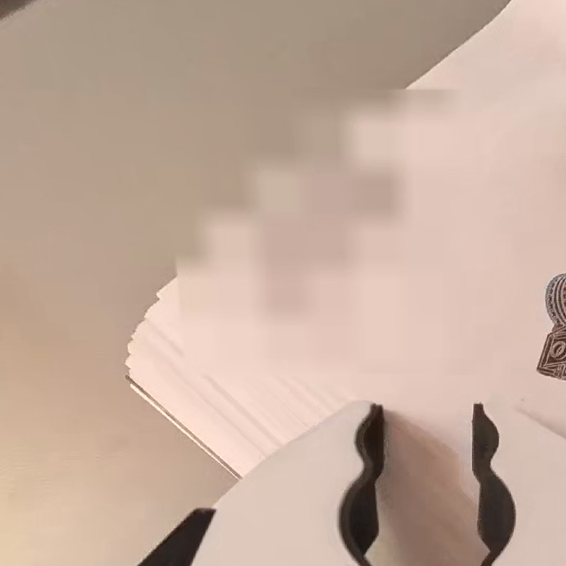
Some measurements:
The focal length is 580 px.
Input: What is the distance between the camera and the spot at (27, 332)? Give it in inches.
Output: approx. 7.3 in
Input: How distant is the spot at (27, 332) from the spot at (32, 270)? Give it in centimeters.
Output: approx. 1.9 cm
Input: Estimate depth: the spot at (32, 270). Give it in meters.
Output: approx. 0.195 m
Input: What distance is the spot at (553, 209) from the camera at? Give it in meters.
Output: approx. 0.163 m
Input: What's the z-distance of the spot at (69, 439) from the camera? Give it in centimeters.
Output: approx. 16.4 cm
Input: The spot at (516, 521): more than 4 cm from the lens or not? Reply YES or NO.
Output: YES
